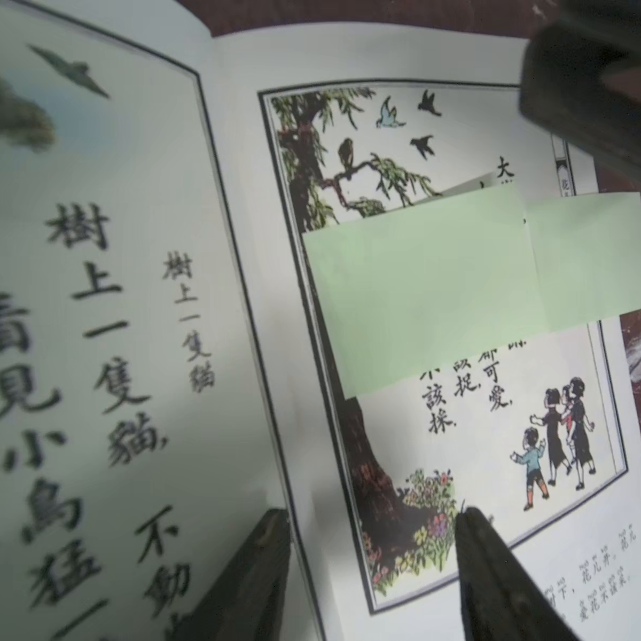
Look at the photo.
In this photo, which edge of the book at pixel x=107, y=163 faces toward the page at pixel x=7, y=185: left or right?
Left
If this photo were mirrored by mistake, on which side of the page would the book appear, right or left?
Left
